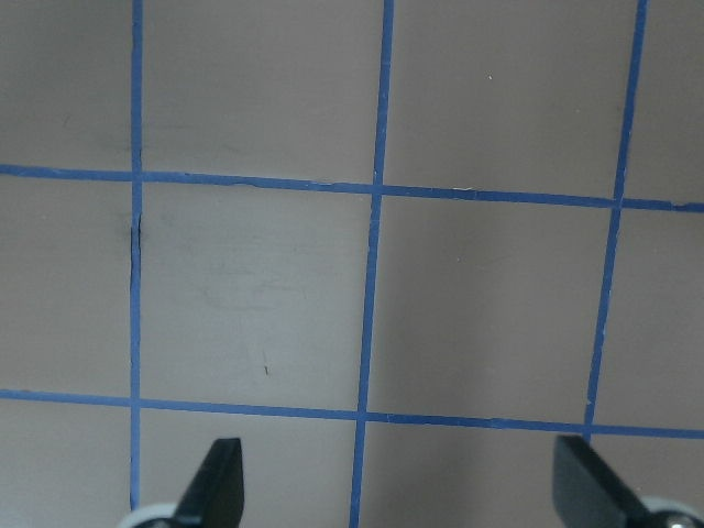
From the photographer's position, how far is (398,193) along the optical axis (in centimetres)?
50.9

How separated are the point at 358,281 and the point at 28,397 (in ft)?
1.23

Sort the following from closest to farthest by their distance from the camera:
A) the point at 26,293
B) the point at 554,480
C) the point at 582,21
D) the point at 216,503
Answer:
the point at 216,503
the point at 554,480
the point at 582,21
the point at 26,293

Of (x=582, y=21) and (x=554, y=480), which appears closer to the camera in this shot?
(x=554, y=480)

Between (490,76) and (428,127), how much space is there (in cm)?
7.6

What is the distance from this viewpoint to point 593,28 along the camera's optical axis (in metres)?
0.49

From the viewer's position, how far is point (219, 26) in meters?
0.49

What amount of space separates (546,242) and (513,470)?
0.810 feet

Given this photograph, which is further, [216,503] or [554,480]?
[554,480]

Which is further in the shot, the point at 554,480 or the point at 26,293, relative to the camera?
the point at 26,293

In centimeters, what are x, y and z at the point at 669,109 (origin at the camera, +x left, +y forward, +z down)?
(-30.6, 49.7, -15.1)

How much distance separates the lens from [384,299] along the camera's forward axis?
1.718 ft

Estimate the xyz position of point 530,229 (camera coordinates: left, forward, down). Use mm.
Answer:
(-175, 513, -34)

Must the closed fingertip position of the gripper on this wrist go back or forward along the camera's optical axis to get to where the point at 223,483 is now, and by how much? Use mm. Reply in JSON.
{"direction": "back", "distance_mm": 35}

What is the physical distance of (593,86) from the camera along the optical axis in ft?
1.62

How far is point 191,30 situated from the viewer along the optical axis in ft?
1.61

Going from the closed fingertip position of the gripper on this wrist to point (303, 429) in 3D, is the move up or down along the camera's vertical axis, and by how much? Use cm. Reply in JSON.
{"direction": "down", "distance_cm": 11.9}

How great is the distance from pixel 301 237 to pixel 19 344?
320mm

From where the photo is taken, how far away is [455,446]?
1.784 ft

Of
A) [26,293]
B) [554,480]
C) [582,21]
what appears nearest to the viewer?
[554,480]

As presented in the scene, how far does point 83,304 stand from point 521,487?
1.654 feet

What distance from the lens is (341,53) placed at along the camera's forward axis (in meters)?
0.49

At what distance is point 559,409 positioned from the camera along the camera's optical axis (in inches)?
21.17

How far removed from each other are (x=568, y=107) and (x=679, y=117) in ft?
0.36

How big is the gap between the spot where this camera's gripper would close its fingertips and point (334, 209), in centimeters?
37.0

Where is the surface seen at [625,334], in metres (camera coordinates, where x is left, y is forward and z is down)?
(-0.278, 0.527, 0.075)

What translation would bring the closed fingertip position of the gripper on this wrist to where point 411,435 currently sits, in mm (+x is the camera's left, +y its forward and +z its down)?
(-47, 382, 125)
